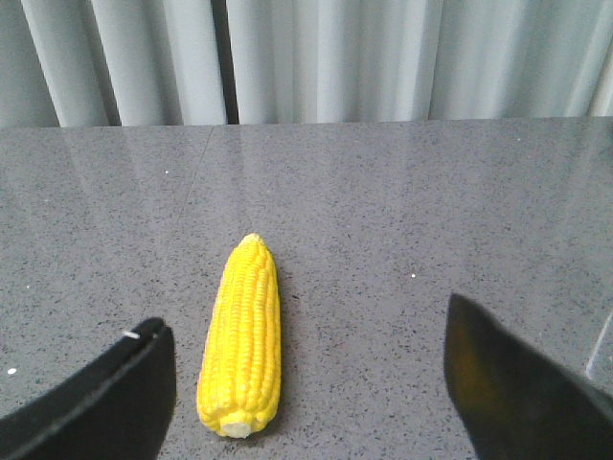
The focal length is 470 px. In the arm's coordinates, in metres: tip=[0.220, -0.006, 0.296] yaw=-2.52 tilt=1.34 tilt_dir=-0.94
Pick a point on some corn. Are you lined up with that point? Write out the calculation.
Corn: pixel (239, 382)
Going straight down, the gripper lands: below the image
Error right in the image ≈ -0.050 m
Error up in the image ≈ 0.099 m
Image right, in the arm's axes = (cos(yaw), sin(yaw)) = (cos(-2.52), sin(-2.52)) = (-0.813, -0.582)
Image up, in the arm's axes = (-sin(yaw), cos(yaw)) = (0.582, -0.813)
Move = error right * image right + error up * image up = -0.050 * (-0.813, -0.582) + 0.099 * (0.582, -0.813) = (0.098, -0.051) m
Goal = tip + move = (0.220, -0.006) + (0.098, -0.051) = (0.318, -0.057) m
Distance to move = sqrt(0.098^2 + (-0.051)^2) = 0.110 m
Lined up (within 0.02 m)? 0.110 >= 0.02, so no
